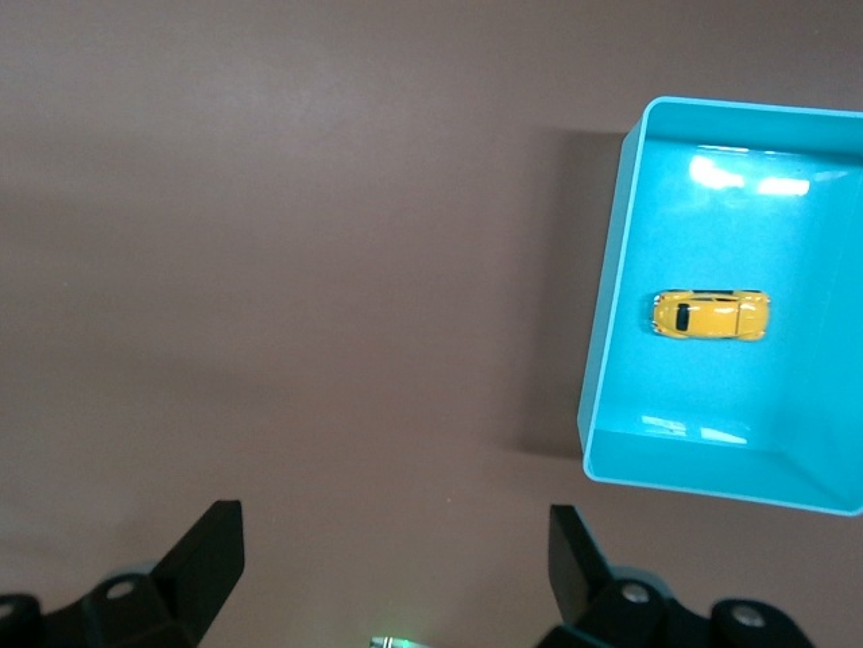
[request] Move the end effector until it points at the yellow beetle car at pixel (x=684, y=313) — how far in each direction, sideways and vertical? Report lengths in centimeters. Reply in plain English.
[reply] To aim the arm at the yellow beetle car at pixel (x=684, y=313), jog it 24.8cm right and 3.3cm up.
[request] remaining gripper advance to the yellow beetle car at pixel (x=684, y=313)? Report lengths in centimeters. Reply in plain English.
[reply] The fingertips would come level with the yellow beetle car at pixel (x=684, y=313) after a forward move of 32.6cm.
